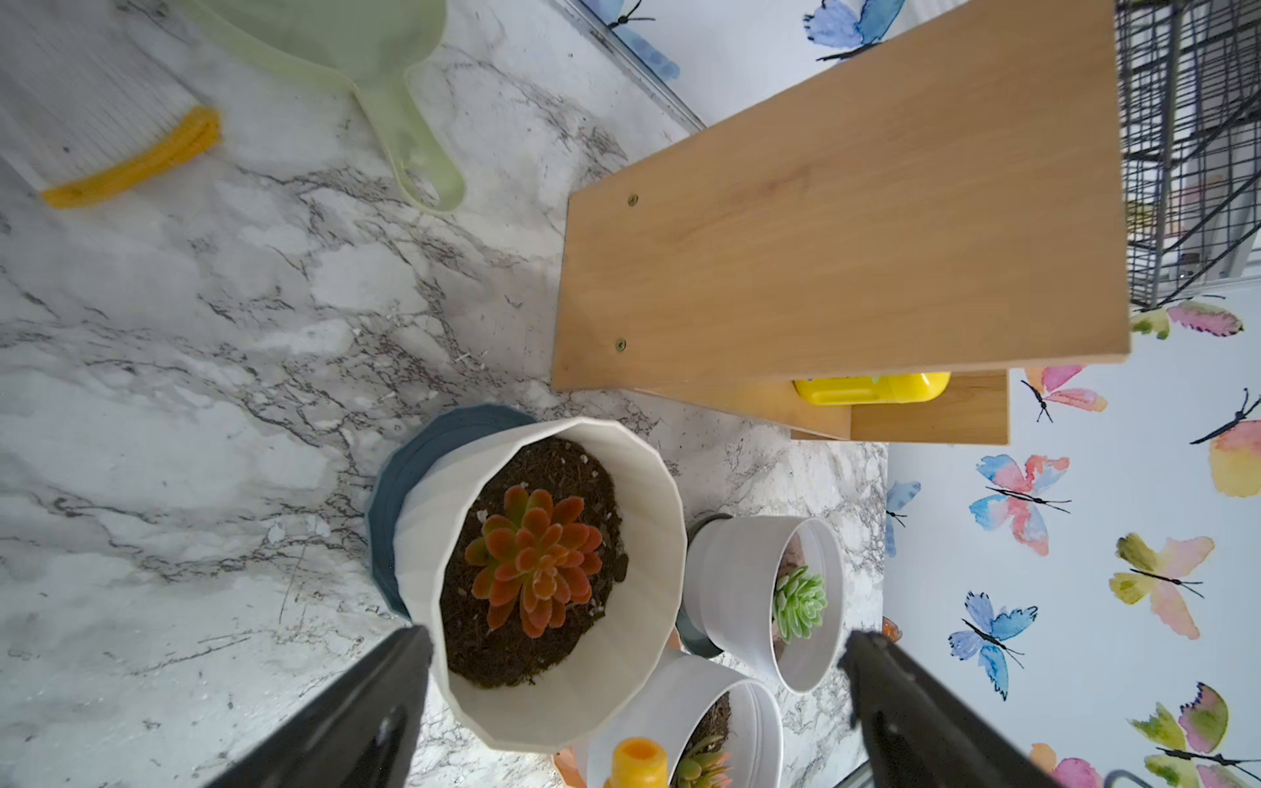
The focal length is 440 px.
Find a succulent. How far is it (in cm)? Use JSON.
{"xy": [536, 548], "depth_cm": 20.9}
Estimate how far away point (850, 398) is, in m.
0.41
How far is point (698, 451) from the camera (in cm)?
45.9
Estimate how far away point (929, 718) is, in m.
0.07
